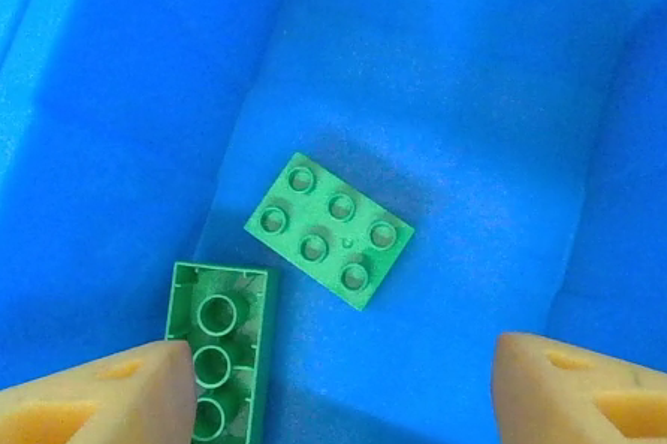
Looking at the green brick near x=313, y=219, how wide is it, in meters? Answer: approx. 0.031 m
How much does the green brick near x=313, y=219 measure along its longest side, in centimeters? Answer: approx. 4.7 cm
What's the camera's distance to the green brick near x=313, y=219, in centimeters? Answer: approx. 19.1 cm
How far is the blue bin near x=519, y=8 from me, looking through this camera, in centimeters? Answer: approx. 21.8 cm
